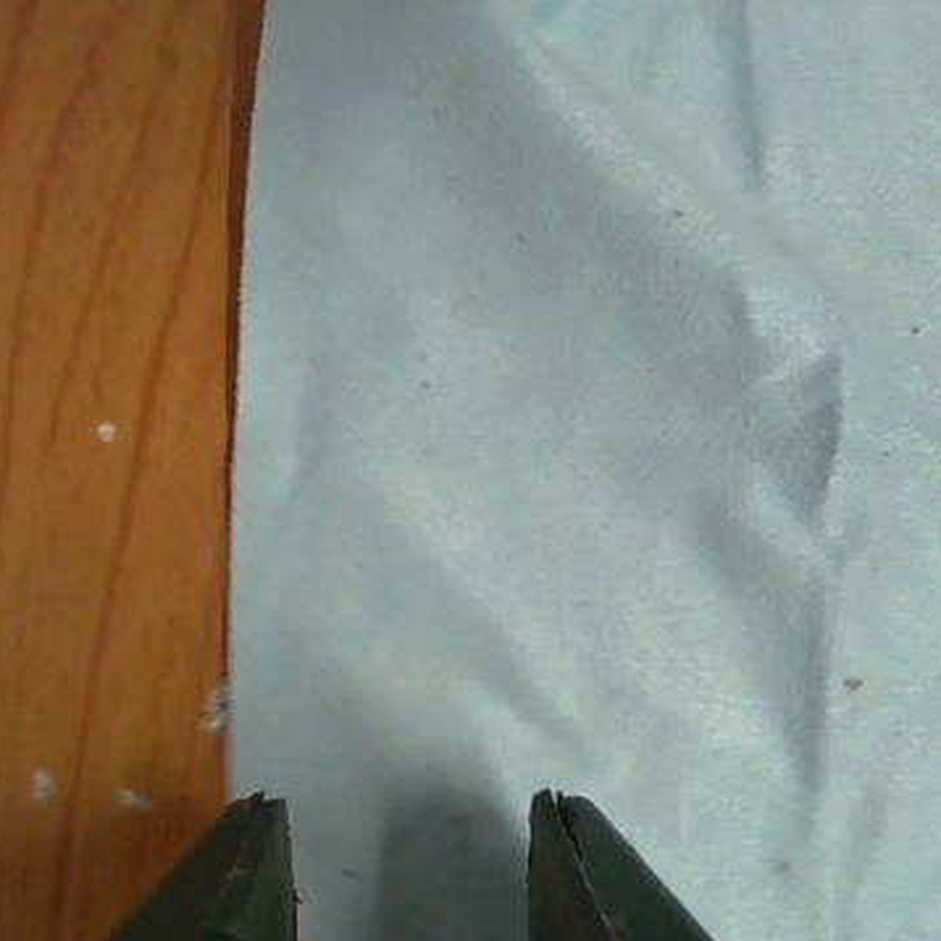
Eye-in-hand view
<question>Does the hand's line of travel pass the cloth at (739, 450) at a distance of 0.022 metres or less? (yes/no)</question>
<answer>no</answer>
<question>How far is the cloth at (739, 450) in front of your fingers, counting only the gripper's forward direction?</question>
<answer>~0.032 metres</answer>
